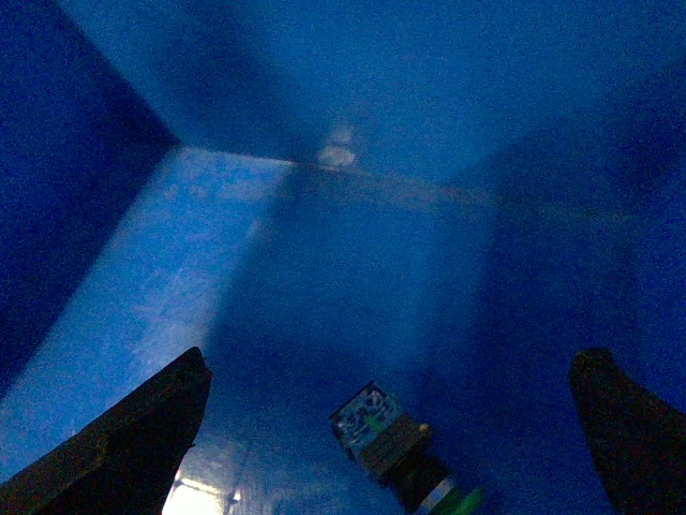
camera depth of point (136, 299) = 13 inches.
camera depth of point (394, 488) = 7 inches.
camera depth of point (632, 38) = 9 inches.
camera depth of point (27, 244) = 13 inches.
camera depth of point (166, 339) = 12 inches.
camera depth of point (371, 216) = 13 inches.
